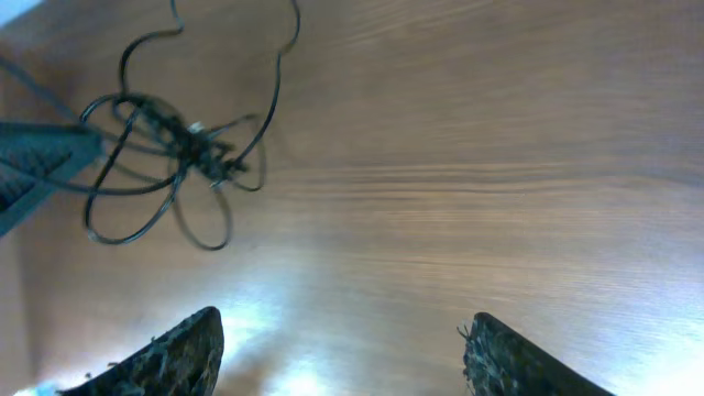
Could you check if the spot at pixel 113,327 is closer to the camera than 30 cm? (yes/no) No.
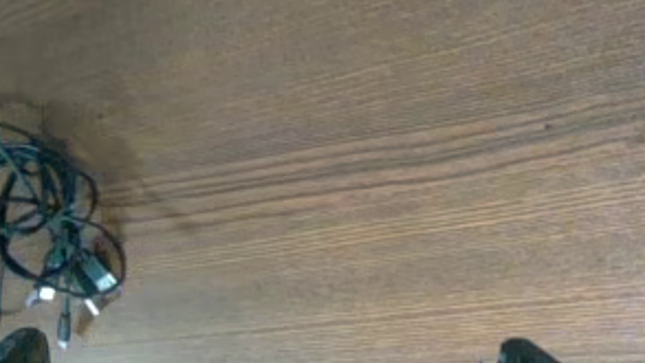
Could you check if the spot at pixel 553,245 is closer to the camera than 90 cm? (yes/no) Yes.
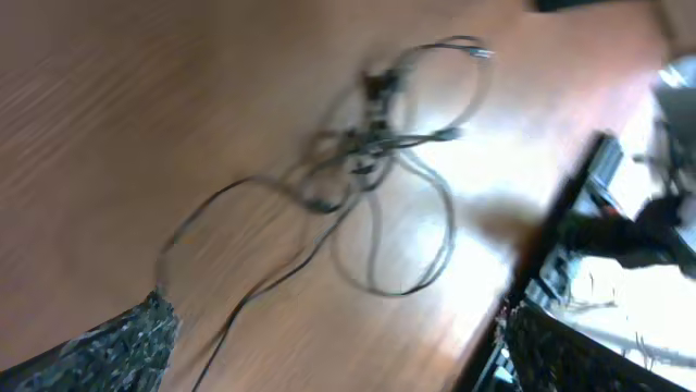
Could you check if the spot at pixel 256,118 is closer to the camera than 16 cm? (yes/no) No.
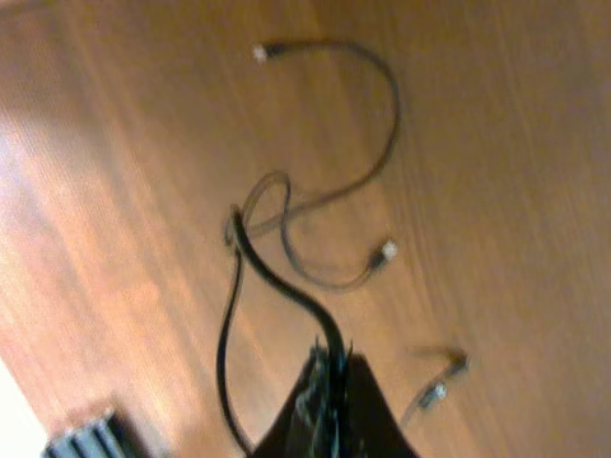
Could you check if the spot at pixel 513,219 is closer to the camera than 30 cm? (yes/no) No.
